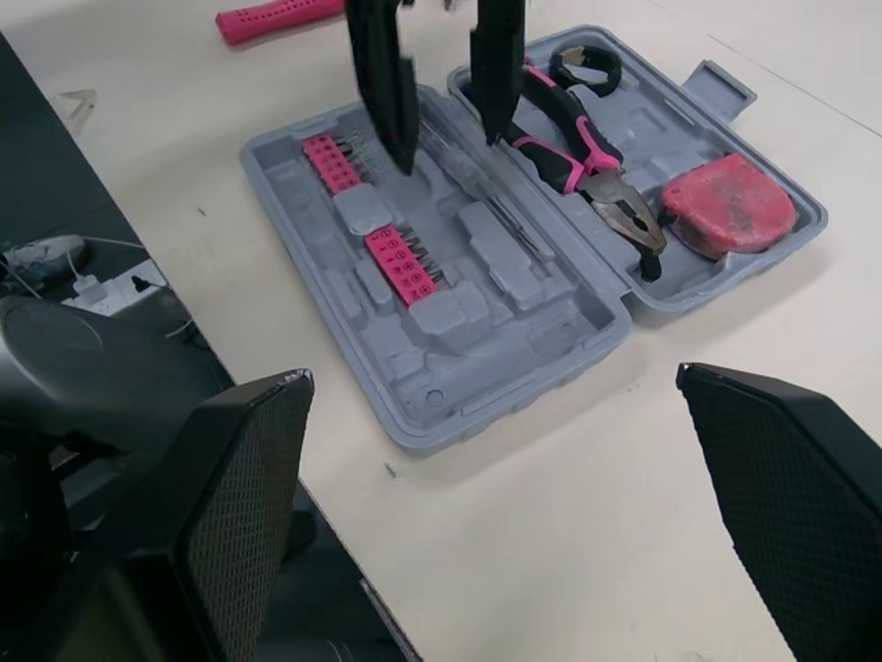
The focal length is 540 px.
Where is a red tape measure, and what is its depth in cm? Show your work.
Location: (724, 203)
Edge pixels: (674, 235), (779, 186)
Apparent size = sqrt((779 - 674)^2 + (235 - 186)^2) = 116 px
Actual size: about 6.1 cm
Distance from the camera = focal length * actual size / apparent size = 540 * 6.1 / 116 = 28.4 cm
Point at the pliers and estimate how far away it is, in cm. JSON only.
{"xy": [579, 145], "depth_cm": 30.4}
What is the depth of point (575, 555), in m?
0.214
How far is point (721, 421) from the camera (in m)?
0.088
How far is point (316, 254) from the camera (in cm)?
27.3
